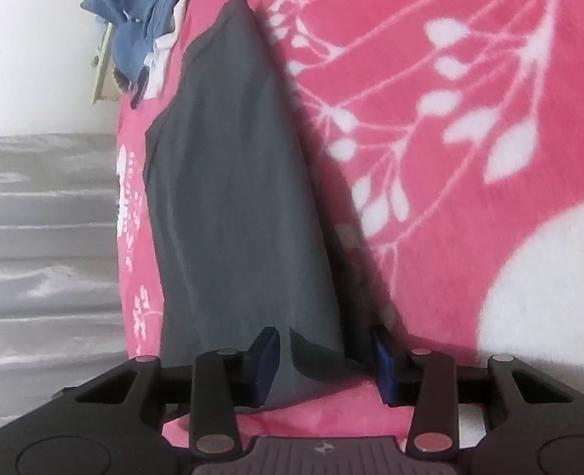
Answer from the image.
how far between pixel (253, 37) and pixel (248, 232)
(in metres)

0.118 m

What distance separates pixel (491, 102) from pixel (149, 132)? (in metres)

0.292 m

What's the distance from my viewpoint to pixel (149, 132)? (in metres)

0.312 m

